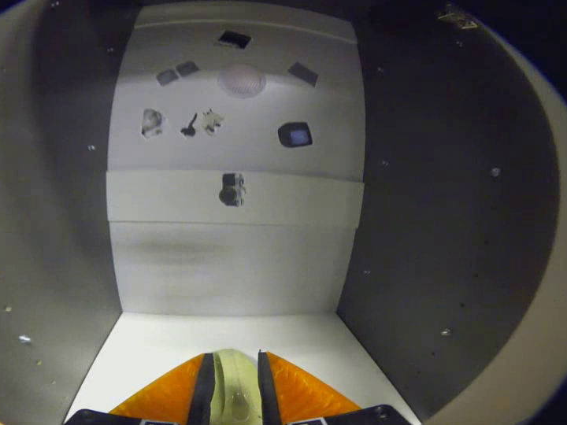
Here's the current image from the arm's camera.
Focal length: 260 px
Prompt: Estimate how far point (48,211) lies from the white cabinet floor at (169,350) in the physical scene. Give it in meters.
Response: ~0.226m.

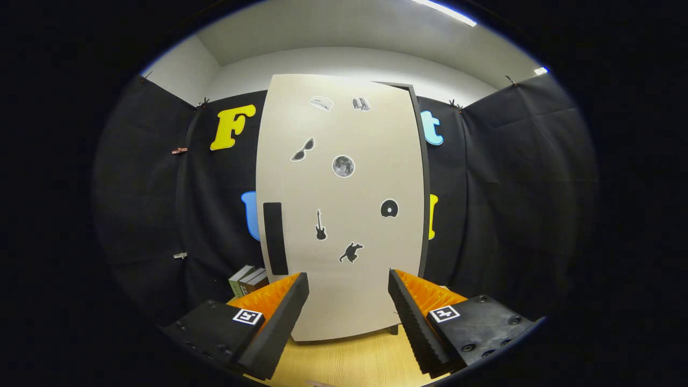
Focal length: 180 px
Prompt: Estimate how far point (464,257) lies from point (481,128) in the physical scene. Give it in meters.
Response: ~0.949m.

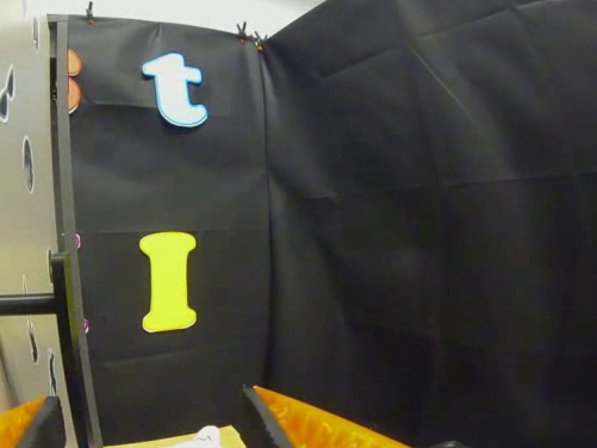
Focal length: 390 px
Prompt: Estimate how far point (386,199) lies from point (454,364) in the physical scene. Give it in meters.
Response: ~0.446m.

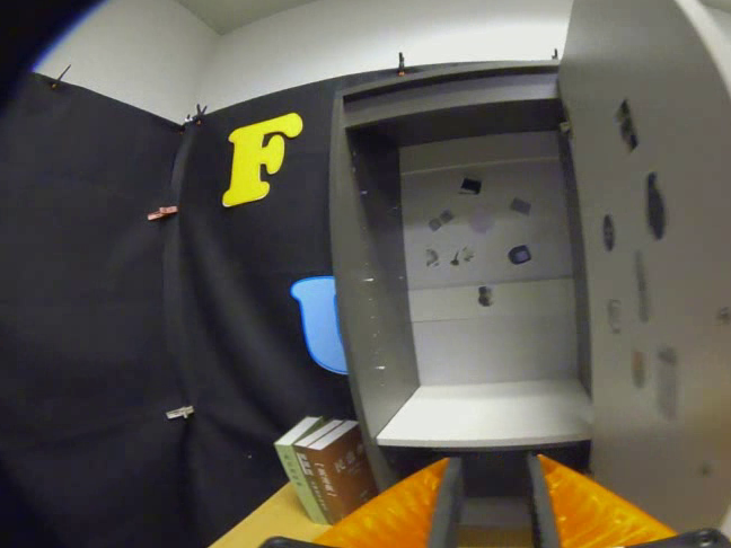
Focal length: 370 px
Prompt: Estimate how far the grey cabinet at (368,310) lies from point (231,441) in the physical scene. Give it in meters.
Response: ~0.855m.

